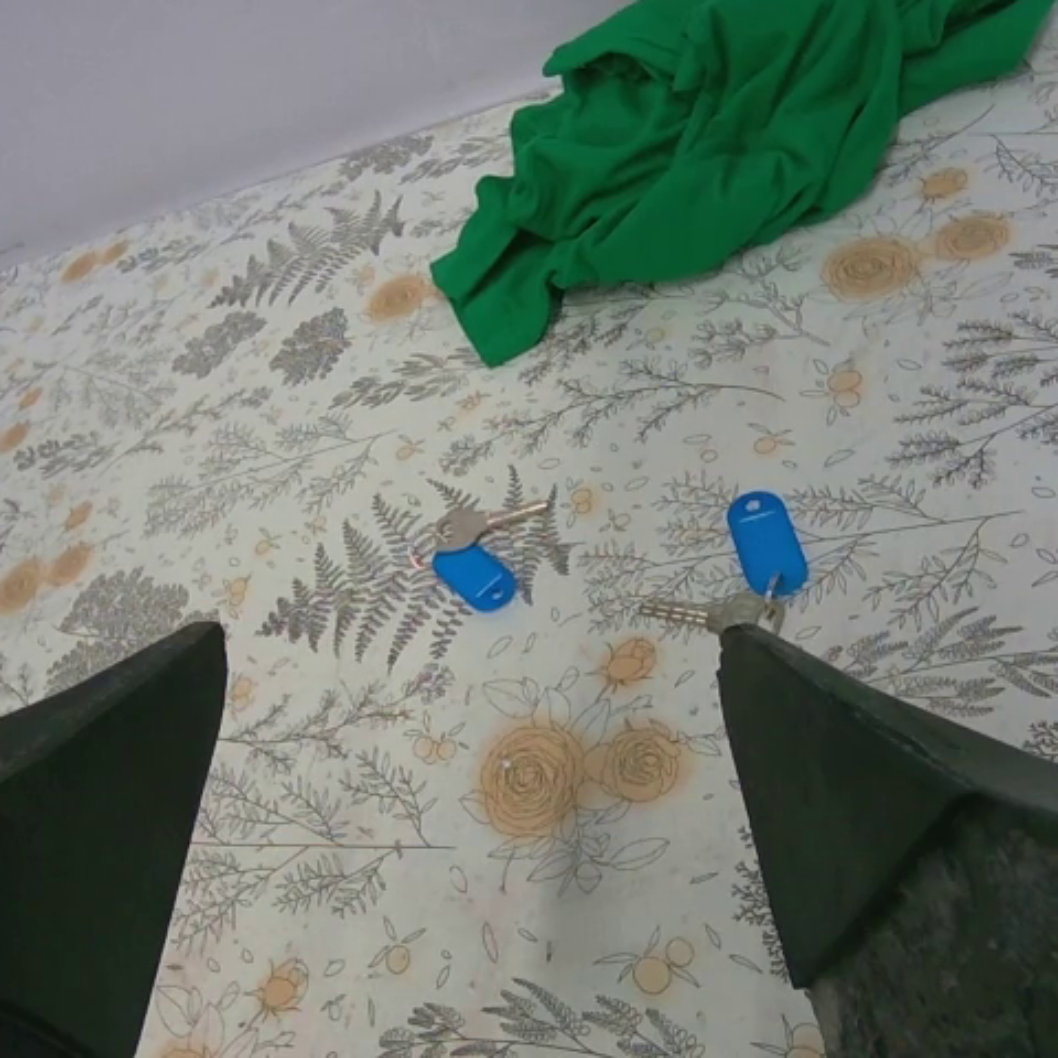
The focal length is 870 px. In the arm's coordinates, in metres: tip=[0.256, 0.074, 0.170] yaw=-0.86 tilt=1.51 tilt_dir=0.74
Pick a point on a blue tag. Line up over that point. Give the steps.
Blue tag: at (759, 519)
Spot straight below the gripper: (700, 882)
Gap right in the picture ≈ 0.044 m
Gap up in the picture ≈ 0.126 m
Picture right, in the arm's axes = (cos(yaw), sin(yaw)) = (cos(-0.86), sin(-0.86)) = (0.652, -0.758)
Picture up, in the arm's axes = (-sin(yaw), cos(yaw)) = (0.758, 0.652)
Move = gap right · picture right + gap up · picture up = 0.044 · (0.652, -0.758) + 0.126 · (0.758, 0.652) = (0.124, 0.049) m
Goal = tip + move = (0.256, 0.074) + (0.124, 0.049) = (0.380, 0.123) m
Distance to move = √(0.124² + 0.049²) = 0.133 m
Lined up before the move (within 0.02 m)? 0.133 ≥ 0.02, so no
